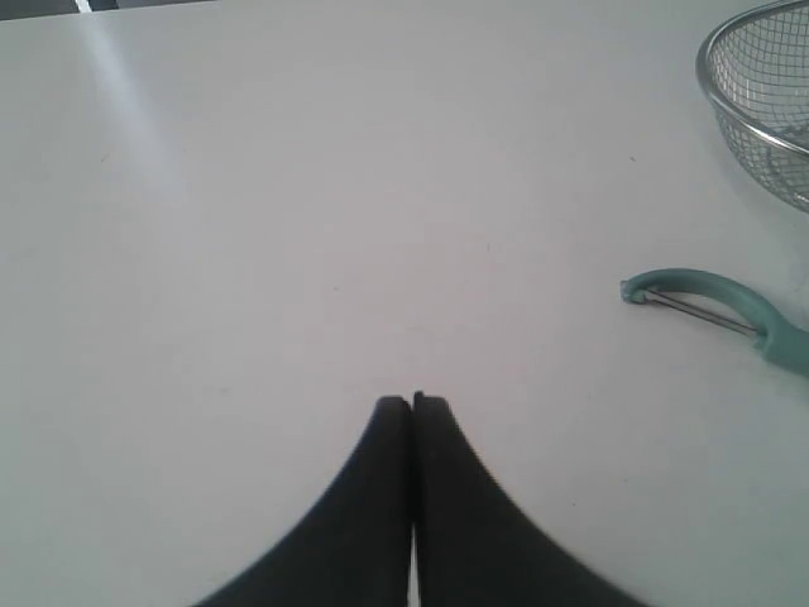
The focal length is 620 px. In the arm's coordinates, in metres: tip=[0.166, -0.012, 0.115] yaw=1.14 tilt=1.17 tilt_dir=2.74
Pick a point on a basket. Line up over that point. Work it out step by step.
Basket: pixel (754, 57)
Going straight down, the gripper lands: below the picture
Error right in the picture ≈ 0.214 m
Error up in the picture ≈ 0.316 m
Picture right, in the arm's axes = (cos(yaw), sin(yaw)) = (cos(1.14), sin(1.14)) = (0.418, 0.909)
Picture up, in the arm's axes = (-sin(yaw), cos(yaw)) = (-0.909, 0.418)
Move = error right * picture right + error up * picture up = 0.214 * (0.418, 0.909) + 0.316 * (-0.909, 0.418) = (-0.198, 0.327) m
New position = tip + move = (0.166, -0.012) + (-0.198, 0.327) = (-0.032, 0.315) m
Distance to move = sqrt((-0.198)^2 + 0.327^2) = 0.382 m
Already lined up (within 0.02 m)? 0.382 >= 0.02, so no
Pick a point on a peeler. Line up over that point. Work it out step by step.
Peeler: pixel (779, 340)
Going straight down, the gripper lands: below the picture
Error right in the picture ≈ 0.161 m
Error up in the picture ≈ 0.120 m
Picture right, in the arm's axes = (cos(yaw), sin(yaw)) = (cos(1.14), sin(1.14)) = (0.418, 0.909)
Picture up, in the arm's axes = (-sin(yaw), cos(yaw)) = (-0.909, 0.418)
Move = error right * picture right + error up * picture up = 0.161 * (0.418, 0.909) + 0.120 * (-0.909, 0.418) = (-0.042, 0.197) m
New position = tip + move = (0.166, -0.012) + (-0.042, 0.197) = (0.124, 0.185) m
Distance to move = sqrt((-0.042)^2 + 0.197^2) = 0.201 m
Already lined up (within 0.02 m)? 0.201 >= 0.02, so no
